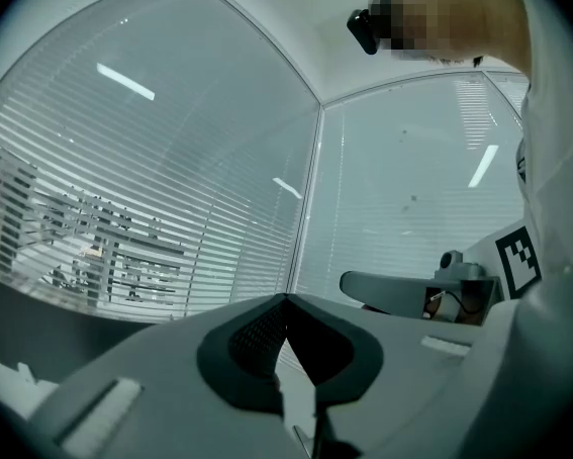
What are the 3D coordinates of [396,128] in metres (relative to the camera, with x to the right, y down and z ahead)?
(0.520, -0.465, 0.538)

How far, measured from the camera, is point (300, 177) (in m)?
0.734

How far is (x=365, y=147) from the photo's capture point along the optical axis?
0.629 m

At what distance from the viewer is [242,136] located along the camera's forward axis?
0.455 meters

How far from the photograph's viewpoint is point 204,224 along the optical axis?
1.295 feet

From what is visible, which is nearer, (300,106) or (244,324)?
(244,324)

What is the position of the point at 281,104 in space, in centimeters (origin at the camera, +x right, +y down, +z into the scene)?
(-2.3, -58.1, 58.3)

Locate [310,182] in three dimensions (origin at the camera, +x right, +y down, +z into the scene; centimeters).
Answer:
(12.7, -24.6, 76.8)

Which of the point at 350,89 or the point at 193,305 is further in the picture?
the point at 350,89

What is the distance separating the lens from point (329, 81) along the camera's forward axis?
89.9 centimetres

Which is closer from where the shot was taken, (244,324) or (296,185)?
(244,324)

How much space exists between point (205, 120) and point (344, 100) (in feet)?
2.976

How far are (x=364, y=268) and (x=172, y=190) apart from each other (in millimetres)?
658

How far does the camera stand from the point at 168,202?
1.026ft

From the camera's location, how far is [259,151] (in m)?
0.520

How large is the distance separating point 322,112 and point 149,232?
1123 millimetres

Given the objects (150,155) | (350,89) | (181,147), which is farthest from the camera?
(350,89)

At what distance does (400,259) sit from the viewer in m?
0.457

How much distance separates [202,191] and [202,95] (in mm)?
298

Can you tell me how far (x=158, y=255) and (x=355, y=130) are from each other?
0.973 metres

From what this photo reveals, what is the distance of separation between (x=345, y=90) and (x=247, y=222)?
3.671 feet

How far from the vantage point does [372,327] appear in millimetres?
61

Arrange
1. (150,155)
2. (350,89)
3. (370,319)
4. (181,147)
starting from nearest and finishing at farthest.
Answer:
(370,319)
(150,155)
(181,147)
(350,89)
